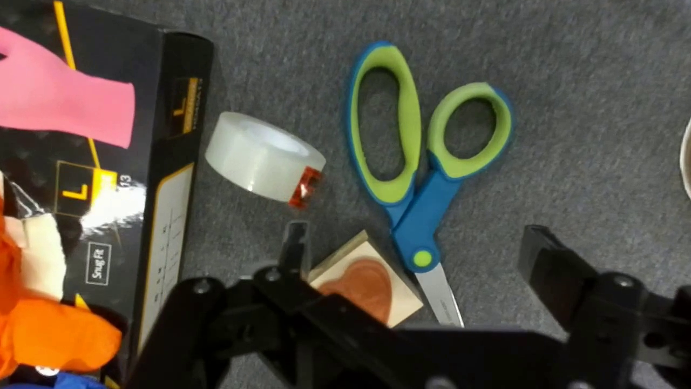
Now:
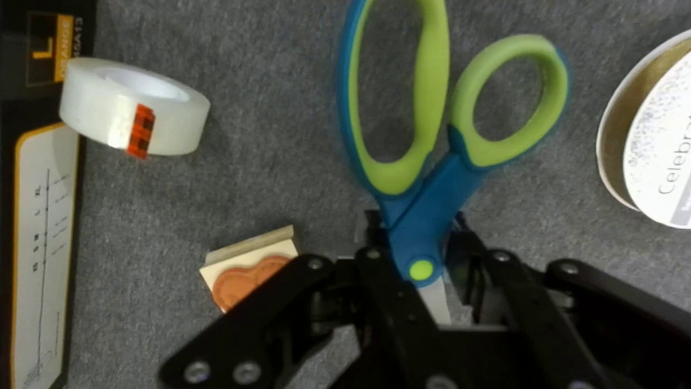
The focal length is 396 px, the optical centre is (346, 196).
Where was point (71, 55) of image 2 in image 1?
[193, 110]
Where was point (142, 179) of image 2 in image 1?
[239, 215]
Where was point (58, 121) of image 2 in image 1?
[181, 167]
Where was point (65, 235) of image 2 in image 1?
[174, 267]
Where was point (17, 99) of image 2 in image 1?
[161, 150]
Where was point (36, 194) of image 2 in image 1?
[163, 232]
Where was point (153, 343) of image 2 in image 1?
[243, 370]
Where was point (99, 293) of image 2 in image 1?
hidden
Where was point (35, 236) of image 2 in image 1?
[159, 269]
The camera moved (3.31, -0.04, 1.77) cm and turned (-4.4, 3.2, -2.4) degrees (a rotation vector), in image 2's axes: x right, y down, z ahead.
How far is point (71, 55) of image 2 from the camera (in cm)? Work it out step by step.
Match in image 1: (193, 110)
Lens distortion: small
Without the rotation = (193, 110) rotated by (4.4, -3.2, 2.4) degrees = (168, 68)
Parallax in x = 168 − 71 = 97 px
Pixels from centre = 168 − 346 = -178 px
Depth = (focal length × move right − pixels from centre × move ahead) / parallax = (396 × 3.31 − (-178) × 1.77) / 97 = (1310.76 − (-315.06)) / 97 = 1625.82 / 97 = 16.8 cm
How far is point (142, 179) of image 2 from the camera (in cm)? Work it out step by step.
Match in image 1: (239, 215)
Lens distortion: small
Without the rotation = (239, 215) rotated by (4.4, -3.2, 2.4) degrees = (215, 180)
Parallax in x = 215 − 142 = 73 px
Pixels from centre = 215 − 346 = -131 px
Depth = (focal length × move right − pixels from centre × move ahead) / parallax = (396 × 3.31 − (-131) × 1.77) / 73 = (1310.76 − (-231.87)) / 73 = 1542.63 / 73 = 21.1 cm
